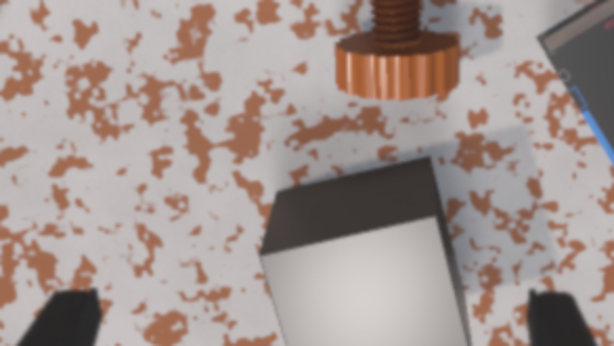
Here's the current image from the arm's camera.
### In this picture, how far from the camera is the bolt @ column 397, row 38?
~32.7 cm

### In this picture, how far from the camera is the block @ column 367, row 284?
~32.5 cm

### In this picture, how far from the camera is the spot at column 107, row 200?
~38.0 cm

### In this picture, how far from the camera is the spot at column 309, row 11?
~35.3 cm

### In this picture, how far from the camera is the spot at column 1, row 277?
~39.3 cm

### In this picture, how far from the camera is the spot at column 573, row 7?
~34.6 cm

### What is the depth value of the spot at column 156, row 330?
~39.6 cm

